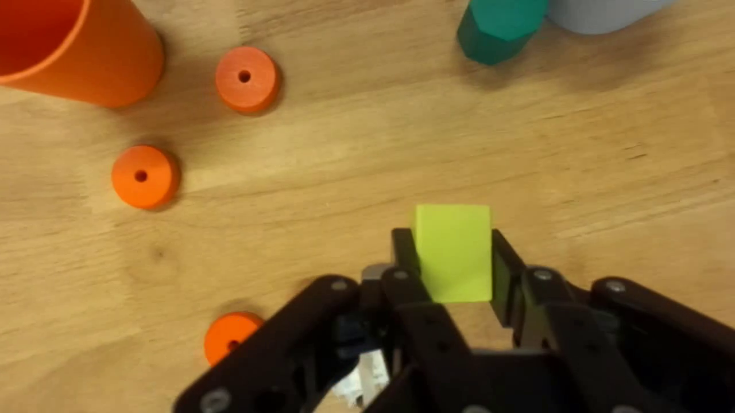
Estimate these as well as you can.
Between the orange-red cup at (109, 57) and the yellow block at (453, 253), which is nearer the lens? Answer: the yellow block
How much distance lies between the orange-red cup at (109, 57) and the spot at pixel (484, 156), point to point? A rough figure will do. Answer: 20 cm
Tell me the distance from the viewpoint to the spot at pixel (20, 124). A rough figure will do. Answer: 25 cm
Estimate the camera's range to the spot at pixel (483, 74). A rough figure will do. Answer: 25 cm
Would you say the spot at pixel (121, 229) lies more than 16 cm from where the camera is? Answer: yes
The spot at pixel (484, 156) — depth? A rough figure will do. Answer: 25 cm
